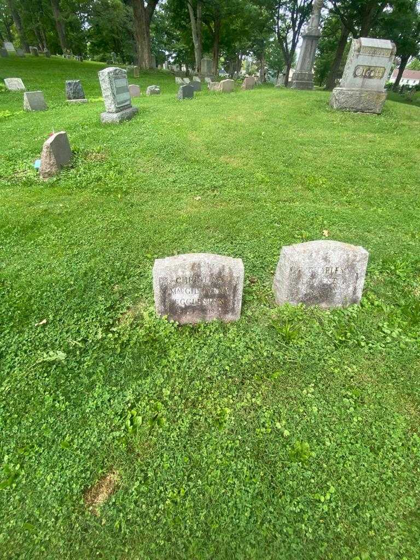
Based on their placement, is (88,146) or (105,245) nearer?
(105,245)

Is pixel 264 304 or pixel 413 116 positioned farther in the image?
pixel 413 116

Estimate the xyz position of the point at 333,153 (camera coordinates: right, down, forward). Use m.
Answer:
(3.33, -3.39, 8.10)

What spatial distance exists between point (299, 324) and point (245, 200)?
3318mm

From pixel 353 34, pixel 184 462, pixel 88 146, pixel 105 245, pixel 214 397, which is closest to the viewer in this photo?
pixel 184 462

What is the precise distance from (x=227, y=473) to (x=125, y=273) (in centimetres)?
282

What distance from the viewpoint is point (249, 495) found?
2.26 metres

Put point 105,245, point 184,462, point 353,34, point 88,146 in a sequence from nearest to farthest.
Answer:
point 184,462, point 105,245, point 88,146, point 353,34

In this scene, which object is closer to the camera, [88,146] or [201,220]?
[201,220]

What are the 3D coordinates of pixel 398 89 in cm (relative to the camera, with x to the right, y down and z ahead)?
(2574, -2603, 4116)

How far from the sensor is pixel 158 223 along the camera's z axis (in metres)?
5.32

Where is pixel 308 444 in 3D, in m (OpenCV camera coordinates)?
(0.83, 1.38, 2.52)

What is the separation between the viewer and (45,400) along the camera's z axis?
9.27 ft

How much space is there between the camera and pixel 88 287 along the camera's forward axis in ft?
13.0

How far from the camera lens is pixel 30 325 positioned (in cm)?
351

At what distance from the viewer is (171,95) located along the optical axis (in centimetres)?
1645

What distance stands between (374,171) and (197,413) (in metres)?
7.19

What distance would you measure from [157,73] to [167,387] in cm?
3113

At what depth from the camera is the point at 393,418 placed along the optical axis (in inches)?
106

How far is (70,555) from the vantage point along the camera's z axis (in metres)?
2.01

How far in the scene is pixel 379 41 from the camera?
1076 cm

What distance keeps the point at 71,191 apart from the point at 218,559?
642cm

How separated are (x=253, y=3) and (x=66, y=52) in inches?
780
